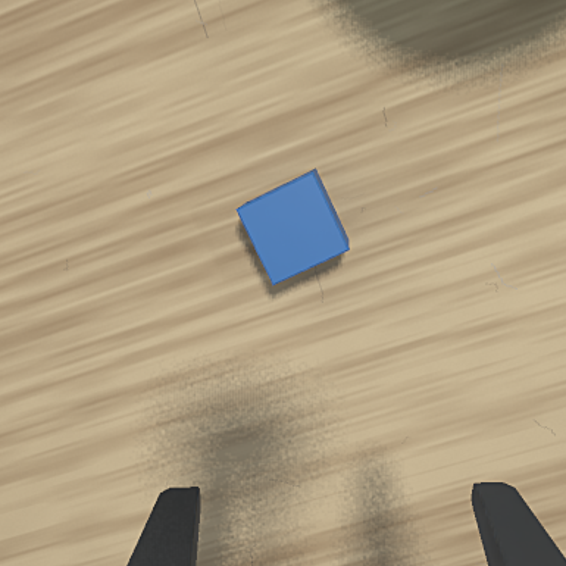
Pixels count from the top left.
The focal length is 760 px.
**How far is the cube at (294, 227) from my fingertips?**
The straight-line distance between the gripper tips and the cube at (294, 227) is 4.1 in.

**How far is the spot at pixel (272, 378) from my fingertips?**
The straight-line distance between the gripper tips and the spot at pixel (272, 378) is 4.9 in.

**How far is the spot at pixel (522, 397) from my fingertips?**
The straight-line distance between the gripper tips and the spot at pixel (522, 397) is 5.4 in.

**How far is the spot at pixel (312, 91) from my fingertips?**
The straight-line distance between the gripper tips and the spot at pixel (312, 91) is 5.5 in.

